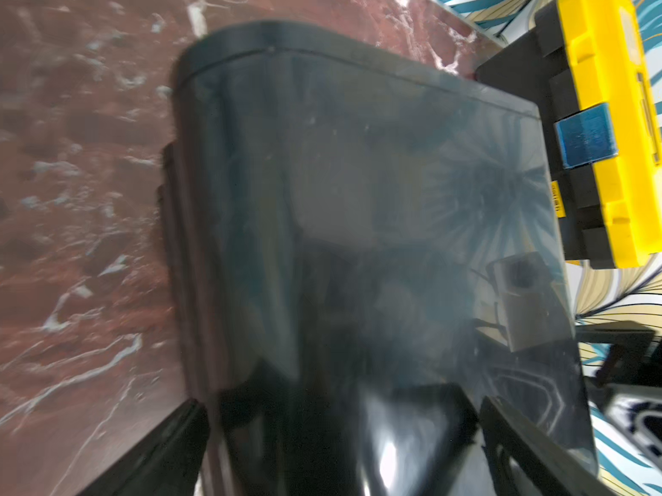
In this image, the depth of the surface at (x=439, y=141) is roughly 11.8 cm.
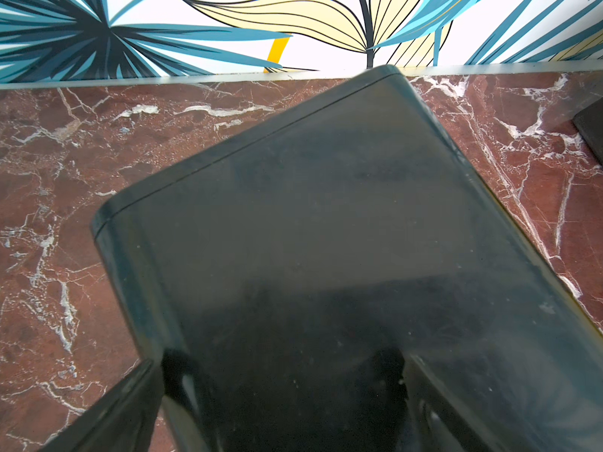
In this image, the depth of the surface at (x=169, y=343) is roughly 9.8 cm.
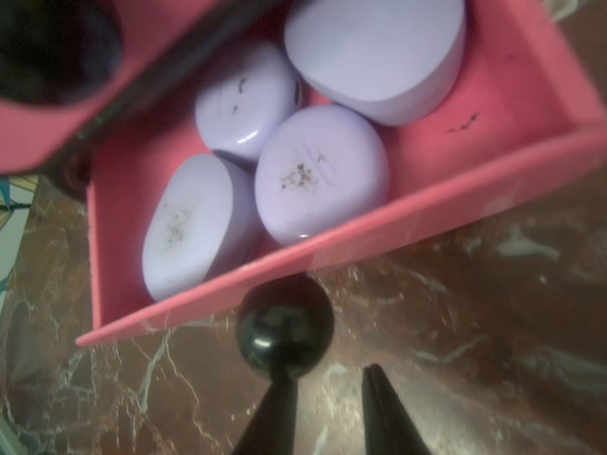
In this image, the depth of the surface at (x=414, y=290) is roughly 15.0 cm.
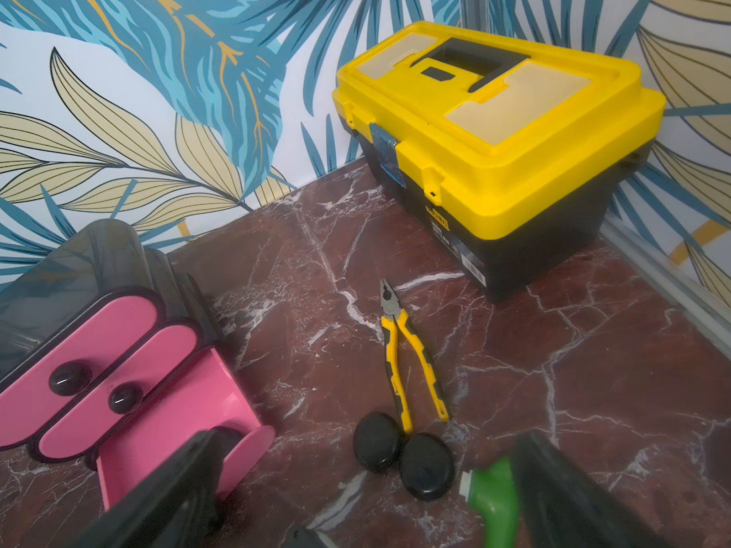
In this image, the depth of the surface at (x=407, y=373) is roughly 34.5 cm.
